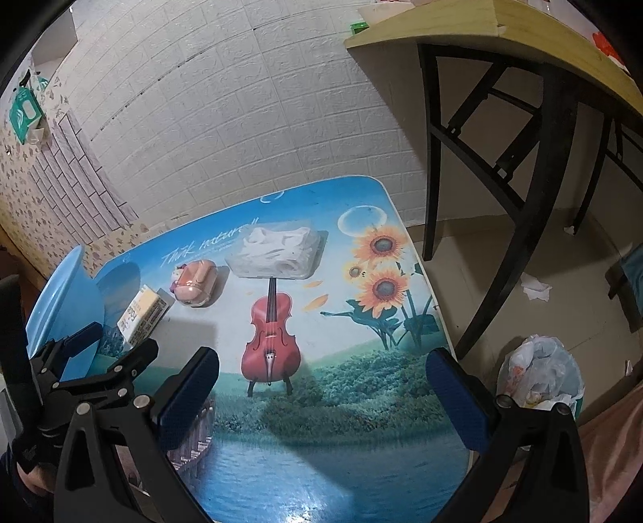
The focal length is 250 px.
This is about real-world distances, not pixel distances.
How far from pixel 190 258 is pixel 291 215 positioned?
137 millimetres

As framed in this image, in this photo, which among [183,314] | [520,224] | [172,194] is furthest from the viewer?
[172,194]

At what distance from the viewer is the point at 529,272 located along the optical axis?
2.290ft

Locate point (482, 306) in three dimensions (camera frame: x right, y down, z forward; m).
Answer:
(0.313, 0.059, 0.404)

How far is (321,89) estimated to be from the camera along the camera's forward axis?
1.628 feet

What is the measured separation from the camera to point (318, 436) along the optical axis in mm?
124

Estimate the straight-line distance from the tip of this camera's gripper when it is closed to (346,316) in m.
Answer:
0.048

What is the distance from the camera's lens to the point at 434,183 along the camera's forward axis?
59.6 centimetres

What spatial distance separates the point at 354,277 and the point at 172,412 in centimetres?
15.9

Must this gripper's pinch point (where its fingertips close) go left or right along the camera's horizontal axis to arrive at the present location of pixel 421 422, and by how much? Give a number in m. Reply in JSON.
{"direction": "right", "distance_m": 0.056}

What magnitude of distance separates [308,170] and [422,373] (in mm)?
683

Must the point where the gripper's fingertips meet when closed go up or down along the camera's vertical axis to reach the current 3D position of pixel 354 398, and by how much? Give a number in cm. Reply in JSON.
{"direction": "down", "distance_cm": 3.7}

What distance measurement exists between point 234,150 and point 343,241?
0.593 metres

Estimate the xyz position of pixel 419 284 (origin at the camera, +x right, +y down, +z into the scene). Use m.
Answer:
(0.073, 0.006, 0.175)

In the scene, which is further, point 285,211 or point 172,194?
point 172,194

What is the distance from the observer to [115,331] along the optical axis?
8.98 inches

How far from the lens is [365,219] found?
0.785 ft

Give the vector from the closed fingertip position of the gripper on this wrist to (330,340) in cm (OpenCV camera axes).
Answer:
(0.4, 0.8, 3.5)

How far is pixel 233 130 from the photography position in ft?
1.881

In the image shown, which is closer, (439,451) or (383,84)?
(439,451)

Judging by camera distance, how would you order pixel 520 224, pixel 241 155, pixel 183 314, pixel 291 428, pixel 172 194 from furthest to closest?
pixel 172 194 > pixel 241 155 > pixel 520 224 > pixel 183 314 > pixel 291 428

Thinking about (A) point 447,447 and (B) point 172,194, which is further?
(B) point 172,194

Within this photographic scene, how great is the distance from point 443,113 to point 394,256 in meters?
0.593

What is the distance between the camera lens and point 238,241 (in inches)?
10.13

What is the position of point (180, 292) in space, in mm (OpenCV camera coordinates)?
(-132, 15, 201)

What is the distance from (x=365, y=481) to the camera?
0.099 meters

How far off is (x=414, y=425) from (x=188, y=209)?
2.998 feet
